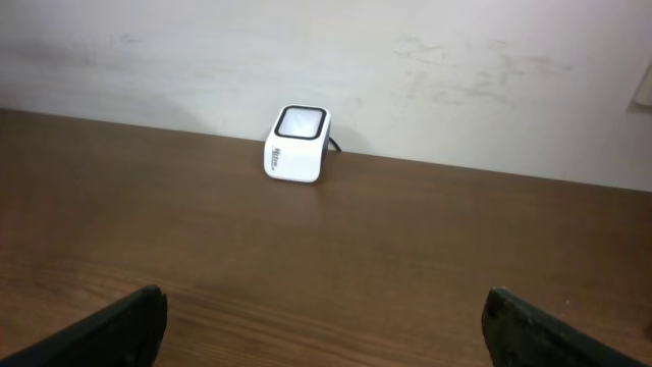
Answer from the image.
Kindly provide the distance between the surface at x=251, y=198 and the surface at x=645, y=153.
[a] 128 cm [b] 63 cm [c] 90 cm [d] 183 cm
[b] 63 cm
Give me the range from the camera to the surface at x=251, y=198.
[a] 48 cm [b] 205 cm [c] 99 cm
[a] 48 cm
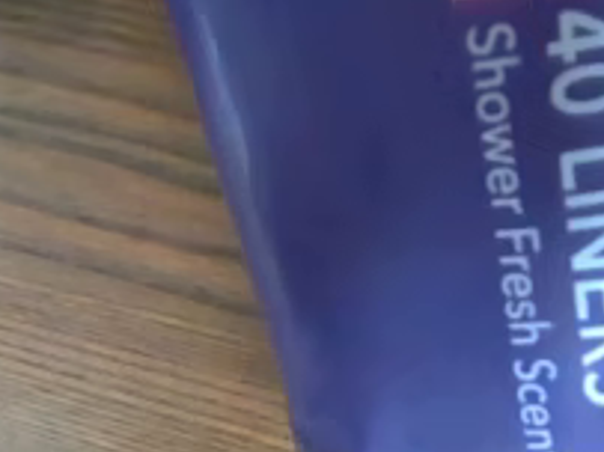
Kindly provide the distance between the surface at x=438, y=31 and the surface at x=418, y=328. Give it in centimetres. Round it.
2 cm
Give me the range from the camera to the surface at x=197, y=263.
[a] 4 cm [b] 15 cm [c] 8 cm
[b] 15 cm
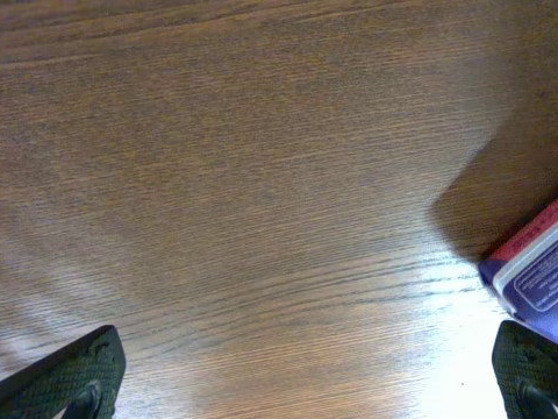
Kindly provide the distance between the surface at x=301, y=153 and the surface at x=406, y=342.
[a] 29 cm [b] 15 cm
[b] 15 cm
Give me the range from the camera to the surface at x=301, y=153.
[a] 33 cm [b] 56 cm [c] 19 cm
[c] 19 cm
